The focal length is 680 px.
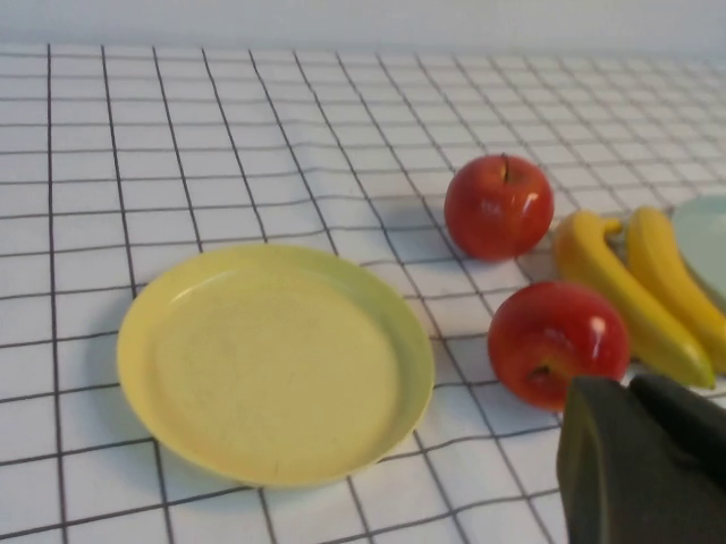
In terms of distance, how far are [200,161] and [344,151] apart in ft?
0.388

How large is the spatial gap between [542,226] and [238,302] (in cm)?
21.6

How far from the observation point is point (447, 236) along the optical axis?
0.513m

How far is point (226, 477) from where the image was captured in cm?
34.2

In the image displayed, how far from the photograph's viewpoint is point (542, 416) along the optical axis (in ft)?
1.336

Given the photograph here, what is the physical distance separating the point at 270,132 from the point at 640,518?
21.20 inches

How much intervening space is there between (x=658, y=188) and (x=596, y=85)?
0.180 m

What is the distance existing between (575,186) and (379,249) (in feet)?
0.663

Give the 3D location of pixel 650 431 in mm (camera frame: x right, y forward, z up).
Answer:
(38, 90, -20)

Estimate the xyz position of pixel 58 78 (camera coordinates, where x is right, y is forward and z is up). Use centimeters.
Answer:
(-25.4, 58.4, 17.1)

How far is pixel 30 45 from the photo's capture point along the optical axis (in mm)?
614

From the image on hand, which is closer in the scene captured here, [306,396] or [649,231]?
[306,396]

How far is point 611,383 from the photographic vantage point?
10.7 centimetres

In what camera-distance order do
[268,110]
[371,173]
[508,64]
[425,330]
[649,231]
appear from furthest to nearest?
[508,64] → [268,110] → [371,173] → [649,231] → [425,330]

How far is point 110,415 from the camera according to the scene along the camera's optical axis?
368 millimetres

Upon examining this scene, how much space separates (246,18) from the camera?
26.41 inches

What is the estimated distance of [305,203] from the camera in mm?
518

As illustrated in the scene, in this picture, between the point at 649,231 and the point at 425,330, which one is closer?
the point at 425,330

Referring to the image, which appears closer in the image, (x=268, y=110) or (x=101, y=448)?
(x=101, y=448)

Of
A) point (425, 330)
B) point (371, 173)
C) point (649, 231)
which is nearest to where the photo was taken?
point (425, 330)

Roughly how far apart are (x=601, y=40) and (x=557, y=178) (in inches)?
12.11

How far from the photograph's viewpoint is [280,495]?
13.76 inches

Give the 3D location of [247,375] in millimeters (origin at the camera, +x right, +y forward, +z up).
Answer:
(-64, 395, -55)
